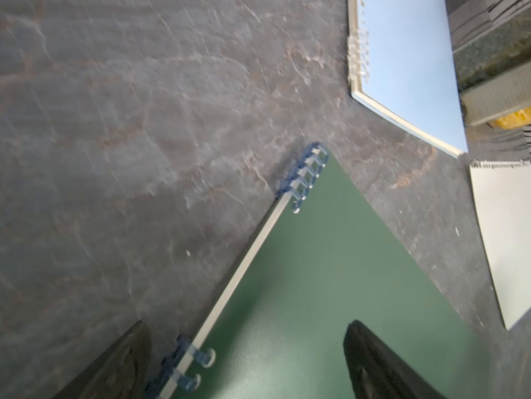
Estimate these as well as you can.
[request] you're the gripper. is the green cover located at (331, 276) less than 3 cm from your fingertips?
[reply] no
[request] The light blue notebook located at (412, 66) right of the gripper?
[reply] yes
[request] How far apart are the fingertips and the white spiral notepad located at (516, 247), in centimeters?
[reply] Estimated at 41.8 cm.
[request] Does the hand have to go higher or lower in its camera image to point at the light blue notebook located at (412, 66)?
[reply] Move up in the image.
[request] Tell me whether the jaws would still fall short of the light blue notebook located at (412, 66) once pushed 51 cm along their axis.
[reply] no
